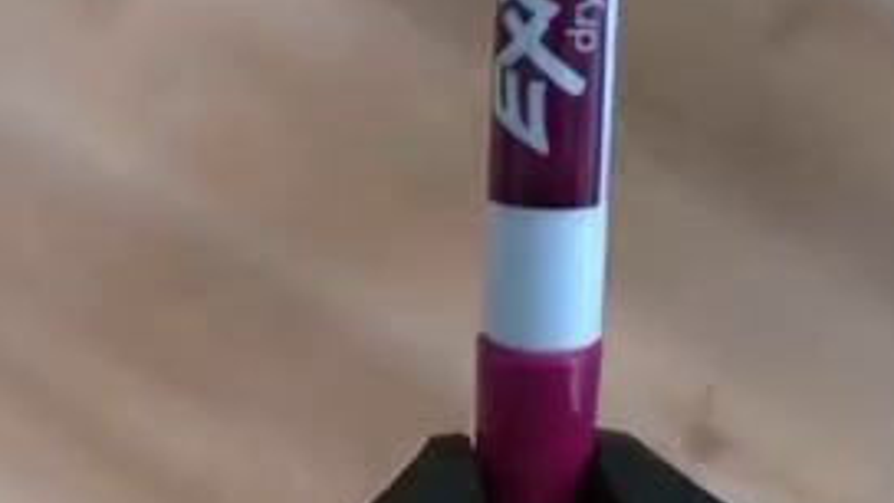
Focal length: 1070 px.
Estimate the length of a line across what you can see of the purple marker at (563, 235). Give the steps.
Actual size ≈ 1.0 cm
Opposite edges: (487, 232), (605, 238)
Size in the image = sqrt((605 - 487)^2 + (238 - 232)^2) = 118 px
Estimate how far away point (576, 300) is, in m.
0.091
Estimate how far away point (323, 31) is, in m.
0.208
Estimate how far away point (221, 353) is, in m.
0.216
